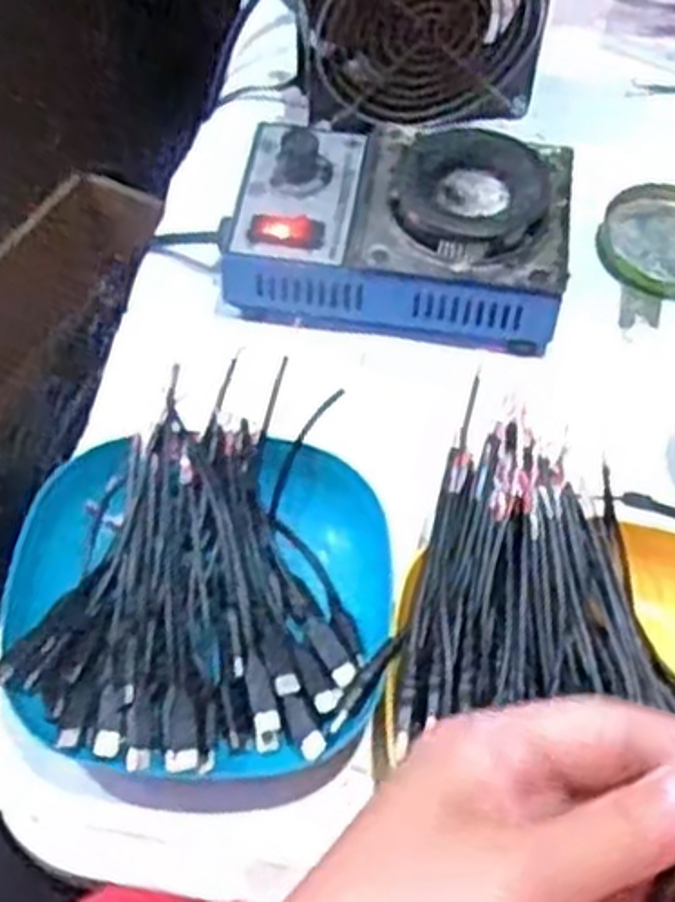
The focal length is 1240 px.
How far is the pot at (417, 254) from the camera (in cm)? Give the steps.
Edge pixels: (221, 220), (569, 265)
Actual span: about 15.9 cm
Apparent span = sqrt((569 - 221)^2 + (265 - 220)^2) = 351 px
Distance from the camera = focal length * actual span / apparent span = 1240 * 15.9 / 351 = 56.2 cm
